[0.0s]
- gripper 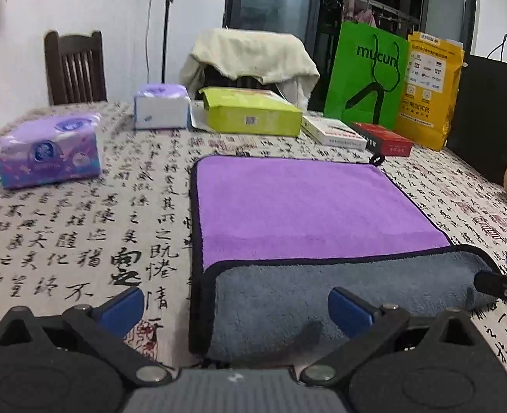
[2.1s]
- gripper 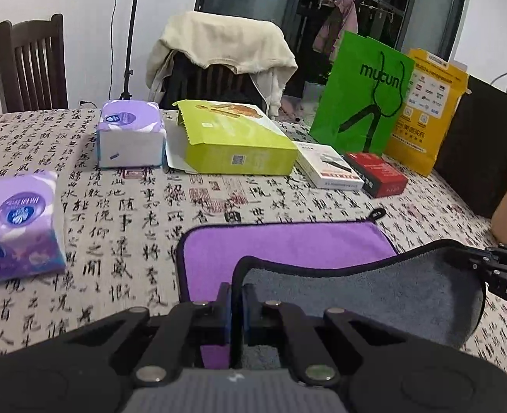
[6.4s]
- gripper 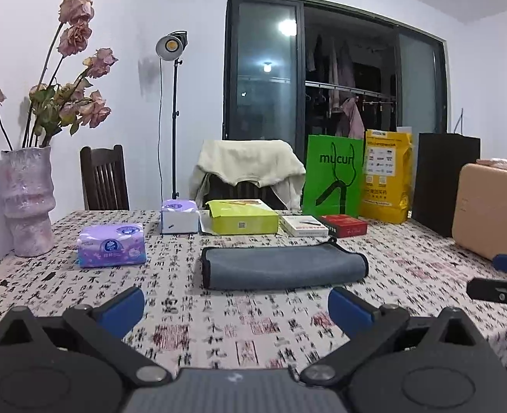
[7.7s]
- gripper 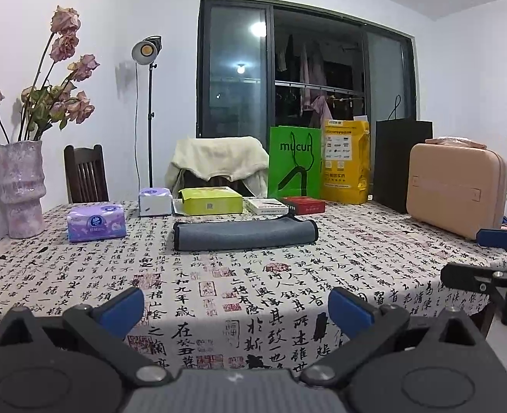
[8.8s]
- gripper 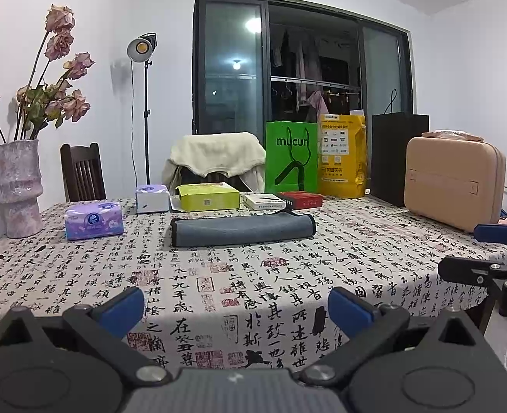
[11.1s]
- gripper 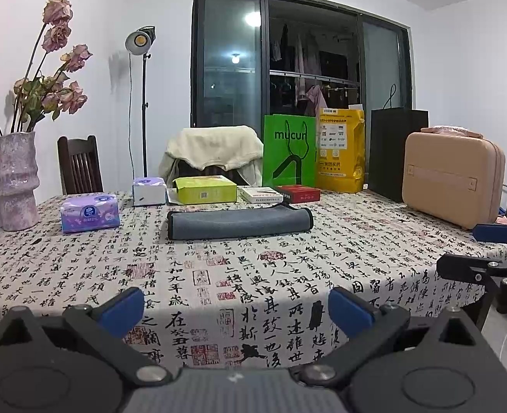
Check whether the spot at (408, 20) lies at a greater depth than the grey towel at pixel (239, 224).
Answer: Yes.
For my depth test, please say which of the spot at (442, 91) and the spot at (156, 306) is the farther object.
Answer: The spot at (442, 91).
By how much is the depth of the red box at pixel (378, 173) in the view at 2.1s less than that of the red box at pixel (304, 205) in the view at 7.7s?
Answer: 34.8 cm.
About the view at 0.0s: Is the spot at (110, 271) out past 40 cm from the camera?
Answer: No.
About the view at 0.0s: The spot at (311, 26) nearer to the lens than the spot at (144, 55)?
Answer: No.
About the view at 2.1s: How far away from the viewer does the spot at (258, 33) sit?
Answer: 116.9 cm.
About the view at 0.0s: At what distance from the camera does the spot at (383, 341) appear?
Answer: 7.0 cm.
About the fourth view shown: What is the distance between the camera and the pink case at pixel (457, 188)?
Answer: 61.5 cm.
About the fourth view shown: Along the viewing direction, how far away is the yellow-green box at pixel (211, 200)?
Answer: 81.5 cm.
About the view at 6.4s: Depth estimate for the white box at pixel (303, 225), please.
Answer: 76.1 cm.
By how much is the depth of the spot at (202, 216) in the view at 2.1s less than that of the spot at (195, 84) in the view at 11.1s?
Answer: 189.5 cm.
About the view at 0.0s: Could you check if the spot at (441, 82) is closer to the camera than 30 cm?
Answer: No.
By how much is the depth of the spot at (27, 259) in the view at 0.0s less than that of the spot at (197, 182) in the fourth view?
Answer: 155.5 cm.
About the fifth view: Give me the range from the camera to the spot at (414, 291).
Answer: 39.5 cm.
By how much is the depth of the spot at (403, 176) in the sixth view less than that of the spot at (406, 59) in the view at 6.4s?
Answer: 150.0 cm.
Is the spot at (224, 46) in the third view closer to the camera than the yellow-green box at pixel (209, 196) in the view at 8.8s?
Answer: No.
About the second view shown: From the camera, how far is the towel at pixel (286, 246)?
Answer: 32.5 cm.
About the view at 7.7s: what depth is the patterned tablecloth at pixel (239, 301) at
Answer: 36.3 cm.
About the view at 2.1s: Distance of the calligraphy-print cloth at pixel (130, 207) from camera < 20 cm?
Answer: No.
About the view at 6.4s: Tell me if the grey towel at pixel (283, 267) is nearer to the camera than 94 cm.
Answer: Yes.
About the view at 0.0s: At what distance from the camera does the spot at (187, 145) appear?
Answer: 42.6 cm.
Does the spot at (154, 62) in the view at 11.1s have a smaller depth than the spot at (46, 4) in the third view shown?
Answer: No.
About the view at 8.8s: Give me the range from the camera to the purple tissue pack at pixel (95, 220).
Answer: 55.4 cm.
